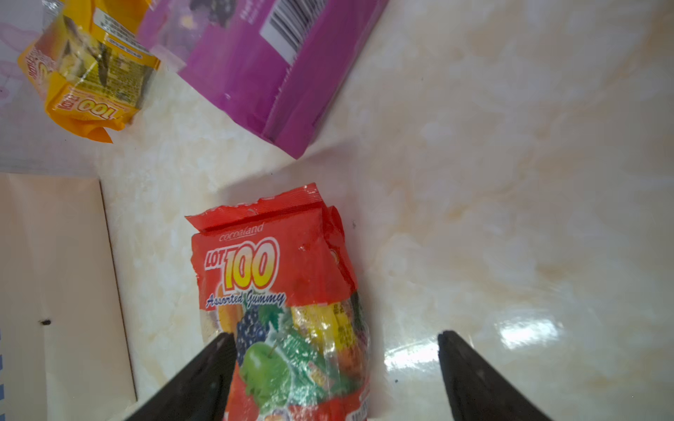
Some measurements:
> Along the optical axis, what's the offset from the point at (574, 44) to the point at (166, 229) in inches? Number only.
5
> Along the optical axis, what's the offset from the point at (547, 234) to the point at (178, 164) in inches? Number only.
5
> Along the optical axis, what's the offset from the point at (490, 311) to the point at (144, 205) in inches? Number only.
5
